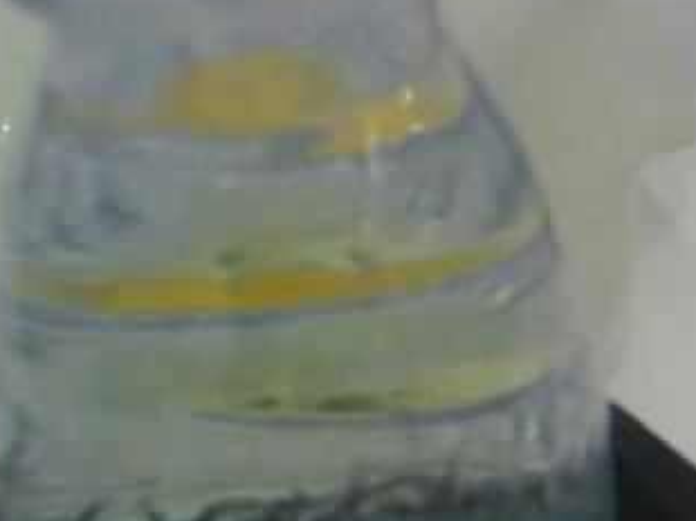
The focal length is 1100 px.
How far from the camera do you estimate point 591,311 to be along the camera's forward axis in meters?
0.266

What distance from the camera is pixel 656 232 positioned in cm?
29.9

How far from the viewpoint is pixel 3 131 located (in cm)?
30.5

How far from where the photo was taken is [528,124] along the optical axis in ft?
0.934

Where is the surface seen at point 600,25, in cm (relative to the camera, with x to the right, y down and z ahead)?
(6.3, -5.8, 27.8)

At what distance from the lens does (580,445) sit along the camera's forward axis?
11.2cm

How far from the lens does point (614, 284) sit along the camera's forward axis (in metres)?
0.263

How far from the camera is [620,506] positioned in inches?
4.04

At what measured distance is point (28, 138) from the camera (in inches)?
12.85

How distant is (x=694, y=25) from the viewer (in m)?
0.378
